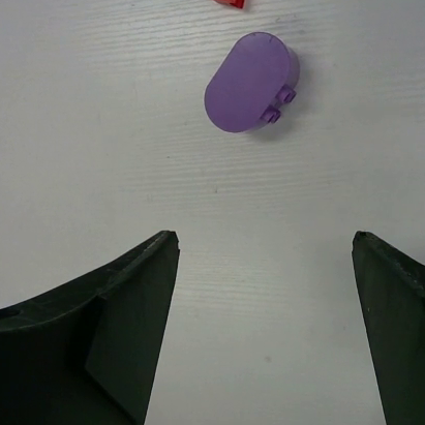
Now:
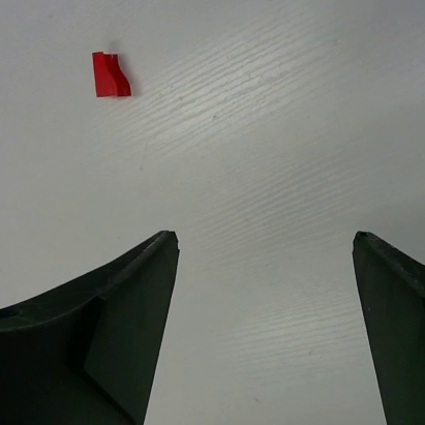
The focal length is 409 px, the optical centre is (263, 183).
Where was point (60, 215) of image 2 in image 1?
[102, 112]
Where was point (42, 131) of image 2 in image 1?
[112, 11]
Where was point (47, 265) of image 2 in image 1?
[64, 161]
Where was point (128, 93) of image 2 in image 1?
[241, 5]
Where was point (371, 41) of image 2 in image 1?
out of view
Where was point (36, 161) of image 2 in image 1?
[91, 42]
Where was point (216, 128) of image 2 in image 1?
[331, 78]
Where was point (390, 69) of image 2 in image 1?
out of view
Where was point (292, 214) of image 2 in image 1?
[380, 191]
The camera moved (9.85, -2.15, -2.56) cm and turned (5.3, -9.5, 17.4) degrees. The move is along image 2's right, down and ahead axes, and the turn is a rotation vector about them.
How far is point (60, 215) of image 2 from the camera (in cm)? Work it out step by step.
Match in image 1: (102, 112)
Lens distortion: small
Without the rotation = (102, 112) rotated by (-5.3, 9.5, -17.4) degrees = (169, 191)
Disparity in x = 169 − 60 = 109 px
Pixels from centre = 169 − 263 = -94 px
Depth = (focal length × move right − pixels from centre × move ahead) / disparity = (409 × 9.85 − (-94) × (-2.56)) / 109 = (4028.65 − 240.64) / 109 = 3788.01 / 109 = 34.8 cm
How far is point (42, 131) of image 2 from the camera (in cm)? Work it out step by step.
Match in image 1: (112, 11)
Lens distortion: small
Without the rotation = (112, 11) rotated by (-5.3, 9.5, -17.4) degrees = (153, 100)
Disparity in x = 153 − 42 = 111 px
Pixels from centre = 153 − 263 = -110 px
Depth = (focal length × move right − pixels from centre × move ahead) / disparity = (409 × 9.85 − (-110) × (-2.56)) / 111 = (4028.65 − 281.6) / 111 = 3747.05 / 111 = 33.8 cm
